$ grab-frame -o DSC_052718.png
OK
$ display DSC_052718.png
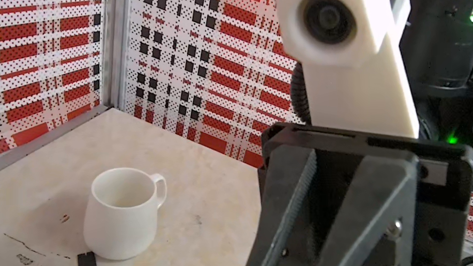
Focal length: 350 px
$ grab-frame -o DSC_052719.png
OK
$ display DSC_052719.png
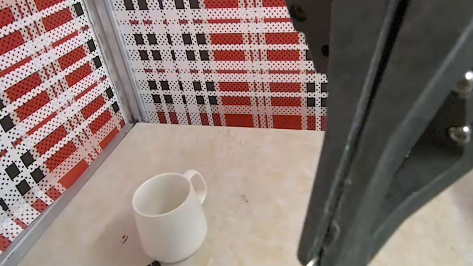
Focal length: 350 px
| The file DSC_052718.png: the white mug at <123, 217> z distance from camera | 43.9cm |
